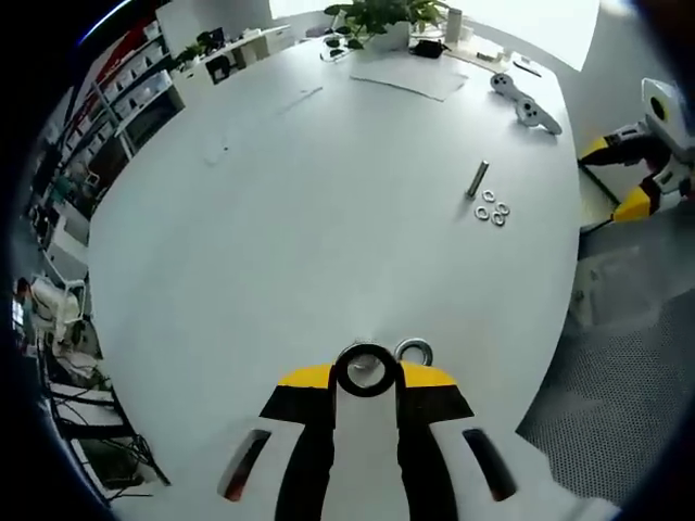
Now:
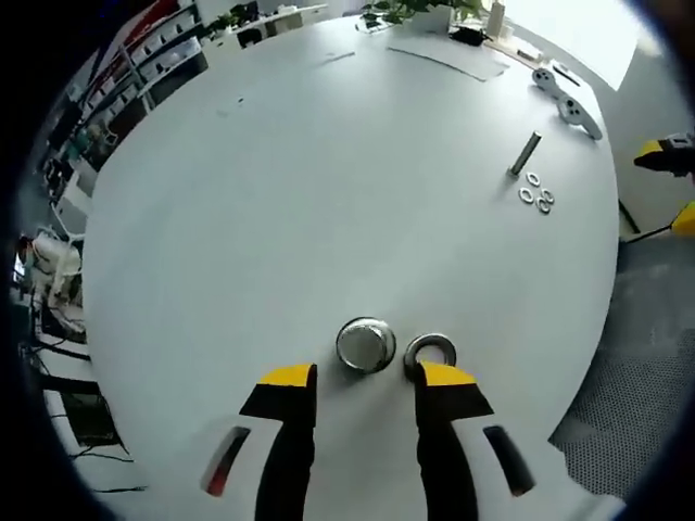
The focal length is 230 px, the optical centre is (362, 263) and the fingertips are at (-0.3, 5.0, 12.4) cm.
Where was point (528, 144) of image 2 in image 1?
[478, 172]
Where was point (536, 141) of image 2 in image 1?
[485, 168]
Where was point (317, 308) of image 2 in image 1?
[320, 330]
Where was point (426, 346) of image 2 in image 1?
[408, 349]
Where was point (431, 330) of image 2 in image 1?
[413, 336]
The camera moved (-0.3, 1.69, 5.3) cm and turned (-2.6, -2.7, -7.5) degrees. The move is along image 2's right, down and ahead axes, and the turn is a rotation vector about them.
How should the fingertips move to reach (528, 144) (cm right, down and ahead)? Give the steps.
Match in image 1: (478, 172)
Lens distortion: too large to triangulate
Depth ≈ 15.2 cm
Right of the camera ≈ 15.5 cm
Down from the camera ≈ -11.1 cm
From the fingertips = (right, down, depth) − fingertips = (15.5, -11.1, 15.2) − (-0.3, 5.0, 12.4) = (15.8, -16.1, 2.8) cm
Between the fingers? no
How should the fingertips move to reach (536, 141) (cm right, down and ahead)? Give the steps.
Match in image 1: (485, 168)
Lens distortion: too large to triangulate
Depth ≈ 14.2 cm
Right of the camera ≈ 15.9 cm
Down from the camera ≈ -11.1 cm
From the fingertips = (right, down, depth) − fingertips = (15.9, -11.1, 14.2) − (-0.3, 5.0, 12.4) = (16.2, -16.1, 1.8) cm
Between the fingers? no
